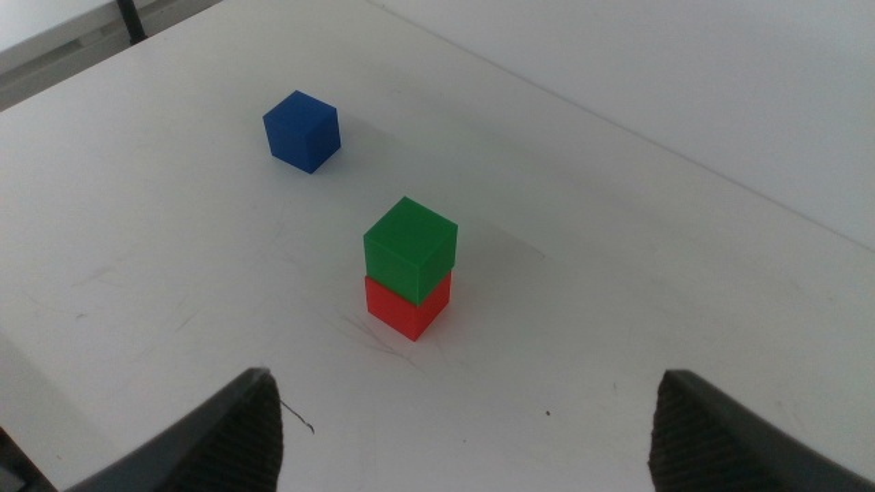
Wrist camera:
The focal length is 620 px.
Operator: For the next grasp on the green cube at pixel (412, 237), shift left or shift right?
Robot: Left
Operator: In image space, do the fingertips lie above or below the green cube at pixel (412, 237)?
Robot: Below
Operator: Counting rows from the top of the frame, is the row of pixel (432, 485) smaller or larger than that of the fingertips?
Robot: Larger
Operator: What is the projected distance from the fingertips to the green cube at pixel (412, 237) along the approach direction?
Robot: 32.1 centimeters
